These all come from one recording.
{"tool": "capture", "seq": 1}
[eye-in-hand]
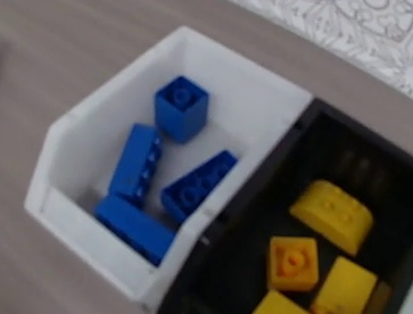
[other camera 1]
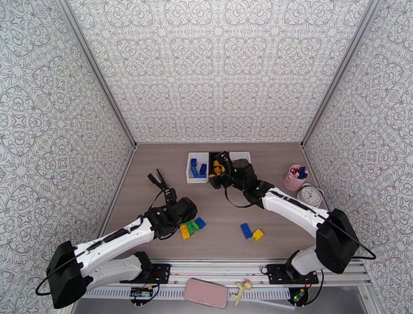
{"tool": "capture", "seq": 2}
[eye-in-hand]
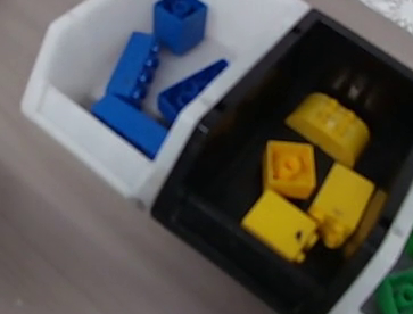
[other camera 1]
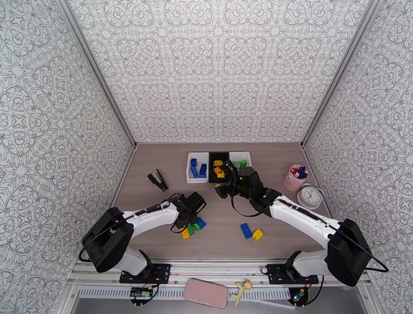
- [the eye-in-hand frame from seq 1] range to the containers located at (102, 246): 30 cm
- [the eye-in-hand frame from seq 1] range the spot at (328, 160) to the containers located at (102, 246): 18 cm
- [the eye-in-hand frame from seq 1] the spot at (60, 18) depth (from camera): 50 cm
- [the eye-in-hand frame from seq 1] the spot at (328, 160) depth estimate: 35 cm
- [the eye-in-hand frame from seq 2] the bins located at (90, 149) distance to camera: 30 cm
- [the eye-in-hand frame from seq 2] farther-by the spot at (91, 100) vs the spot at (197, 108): 9 cm
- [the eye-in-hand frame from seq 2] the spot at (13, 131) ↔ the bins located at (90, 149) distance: 9 cm
